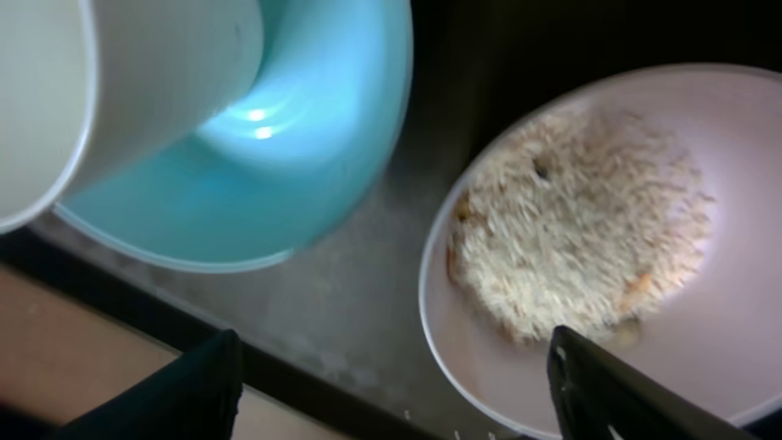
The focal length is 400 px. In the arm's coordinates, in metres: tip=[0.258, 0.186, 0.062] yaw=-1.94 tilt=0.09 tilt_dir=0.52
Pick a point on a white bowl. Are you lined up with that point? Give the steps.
White bowl: at (706, 350)
Where the gripper would land: (401, 239)
Error right in the picture: about 0.118 m
Error up in the picture: about -0.035 m
Picture right, in the arm's axes = (cos(yaw), sin(yaw)) = (cos(-1.94), sin(-1.94)) = (-0.361, -0.933)
Picture up, in the arm's axes = (-sin(yaw), cos(yaw)) = (0.933, -0.361)
Move = error right * picture right + error up * picture up = 0.118 * (-0.361, -0.933) + (-0.035) * (0.933, -0.361) = (-0.075, -0.097) m
Goal = tip + move = (0.258, 0.186) + (-0.075, -0.097) = (0.183, 0.089) m
Length of the move = sqrt((-0.075)^2 + (-0.097)^2) = 0.123 m
Lined up (within 0.02 m)? 0.123 >= 0.02, so no
